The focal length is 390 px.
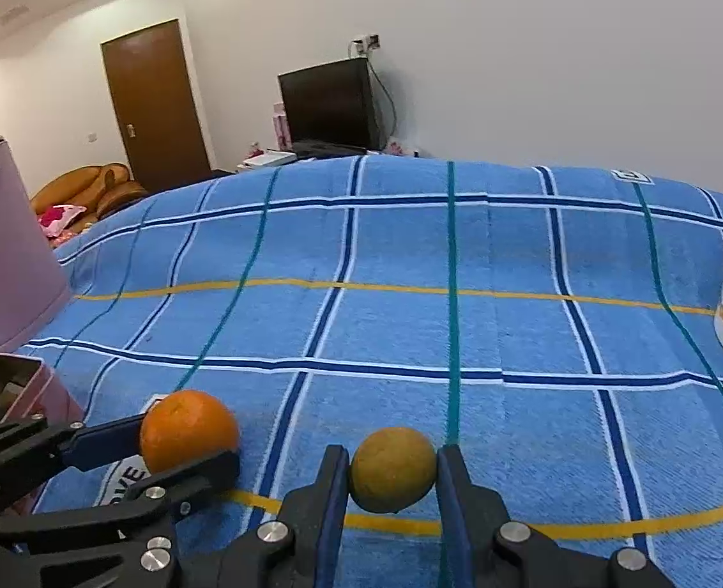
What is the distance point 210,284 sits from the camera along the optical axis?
0.303 meters

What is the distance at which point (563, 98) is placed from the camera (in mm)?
1021

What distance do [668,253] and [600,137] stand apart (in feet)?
3.322

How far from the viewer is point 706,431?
0.393 ft

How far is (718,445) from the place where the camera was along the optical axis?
111 millimetres

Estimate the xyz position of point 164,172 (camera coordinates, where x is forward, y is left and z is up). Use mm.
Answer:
(3873, 2199, 1423)

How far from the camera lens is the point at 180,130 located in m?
3.794

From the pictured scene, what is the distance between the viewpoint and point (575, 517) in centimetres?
11.3

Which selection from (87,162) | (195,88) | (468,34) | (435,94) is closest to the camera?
(468,34)

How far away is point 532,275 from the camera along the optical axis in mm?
251

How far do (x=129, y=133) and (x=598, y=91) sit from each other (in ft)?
13.858

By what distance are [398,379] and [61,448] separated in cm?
16.5

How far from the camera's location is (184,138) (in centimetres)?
386.6

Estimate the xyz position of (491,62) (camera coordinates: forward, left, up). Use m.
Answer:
(1.159, -0.430, 0.835)

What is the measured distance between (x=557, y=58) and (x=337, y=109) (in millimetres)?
1072

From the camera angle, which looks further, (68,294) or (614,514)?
(68,294)

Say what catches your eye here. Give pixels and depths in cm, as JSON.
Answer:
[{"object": "small yellowish fruit", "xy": [393, 480], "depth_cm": 10.1}]

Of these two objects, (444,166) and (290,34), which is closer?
(444,166)
